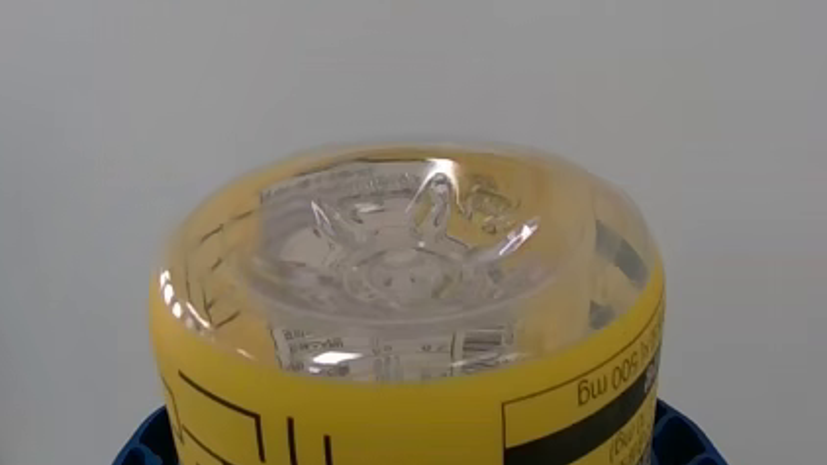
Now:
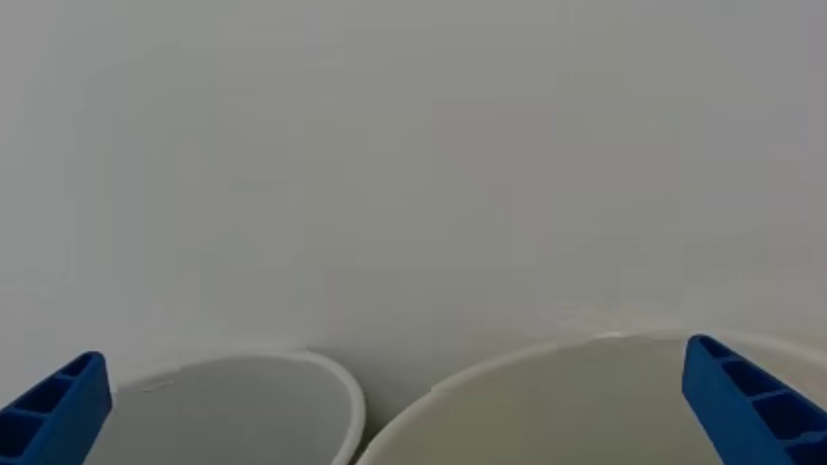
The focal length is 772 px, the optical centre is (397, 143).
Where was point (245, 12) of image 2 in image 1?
[477, 133]
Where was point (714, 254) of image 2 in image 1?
out of view
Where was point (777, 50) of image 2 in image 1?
out of view
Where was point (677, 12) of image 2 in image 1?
out of view
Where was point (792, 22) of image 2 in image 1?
out of view
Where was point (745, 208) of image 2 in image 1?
out of view
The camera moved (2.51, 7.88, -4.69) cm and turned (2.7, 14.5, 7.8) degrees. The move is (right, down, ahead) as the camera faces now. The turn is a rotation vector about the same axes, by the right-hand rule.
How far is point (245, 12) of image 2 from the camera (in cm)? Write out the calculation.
Same point in image 1: (477, 133)
Lens distortion: small
Without the rotation = (477, 133) rotated by (-2.7, -14.5, -7.8) degrees = (281, 172)
Disparity in y = 172 - 12 = 160 px
Pixels from centre = 172 - 143 = 29 px
Depth = (focal length * move down - pixels from centre * move ahead) / disparity = (772 * 7.88 - 29 * (-4.69)) / 160 = (6083.36 - (-136.01)) / 160 = 6219.37 / 160 = 38.9 cm
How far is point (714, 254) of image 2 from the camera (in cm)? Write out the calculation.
Same point in image 1: out of view, so can't triangulate
Depth by eye ~ 33.4 cm
